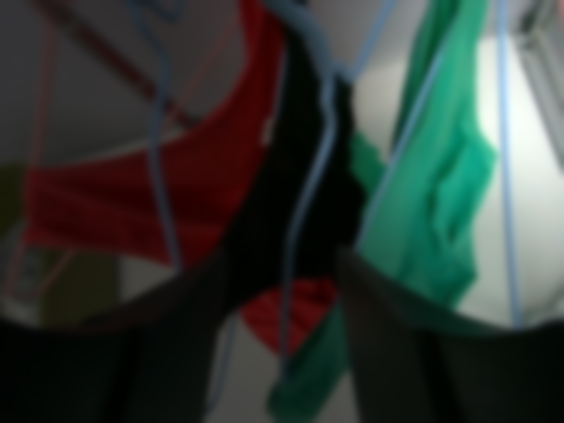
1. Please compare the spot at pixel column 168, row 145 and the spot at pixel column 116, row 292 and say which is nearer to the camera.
The spot at pixel column 168, row 145
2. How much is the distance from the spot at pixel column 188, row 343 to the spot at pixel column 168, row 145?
9 in
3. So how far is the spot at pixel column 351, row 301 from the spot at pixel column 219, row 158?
11 in
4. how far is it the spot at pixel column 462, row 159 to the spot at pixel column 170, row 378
15 in
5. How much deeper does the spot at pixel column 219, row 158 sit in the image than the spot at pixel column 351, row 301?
9 in
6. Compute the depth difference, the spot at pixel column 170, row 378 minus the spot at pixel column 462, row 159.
-11 in
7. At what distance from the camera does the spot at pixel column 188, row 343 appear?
4 in
